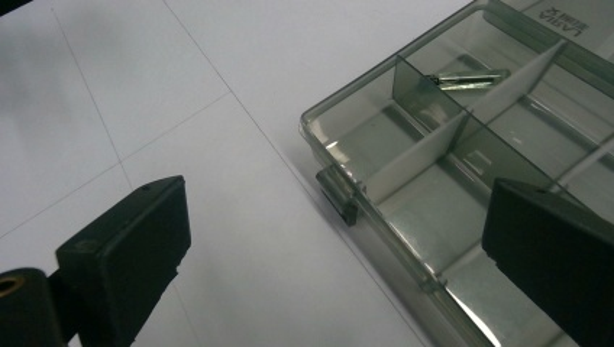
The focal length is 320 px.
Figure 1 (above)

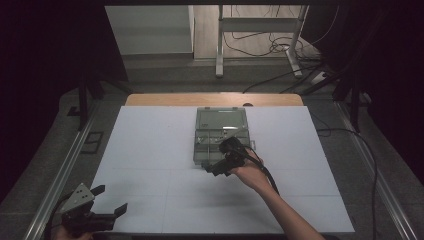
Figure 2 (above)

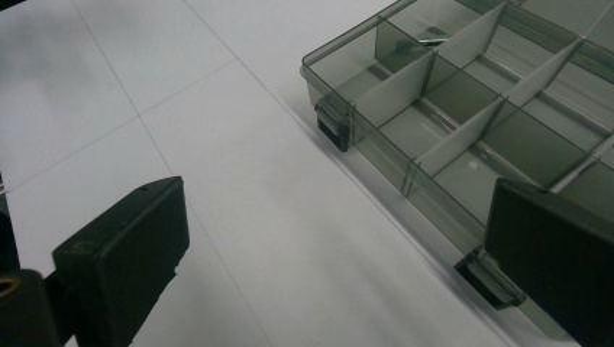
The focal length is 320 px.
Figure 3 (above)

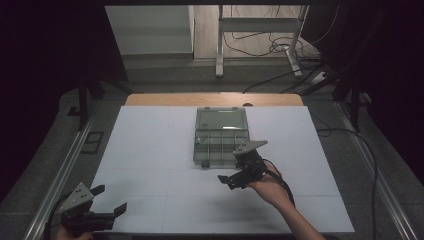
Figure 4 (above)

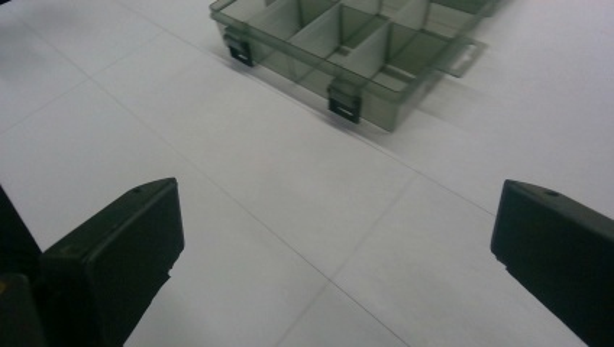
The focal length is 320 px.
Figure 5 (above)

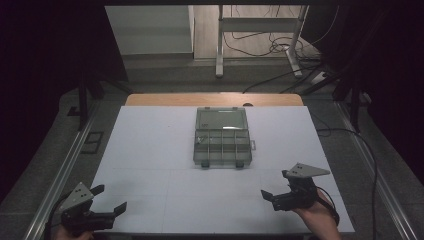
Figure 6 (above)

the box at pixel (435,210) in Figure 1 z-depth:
170 mm
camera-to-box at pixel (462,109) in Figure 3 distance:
197 mm
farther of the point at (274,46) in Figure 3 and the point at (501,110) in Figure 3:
The point at (274,46) in Figure 3
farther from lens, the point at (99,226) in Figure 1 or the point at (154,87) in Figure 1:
The point at (154,87) in Figure 1
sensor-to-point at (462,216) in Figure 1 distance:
166 mm
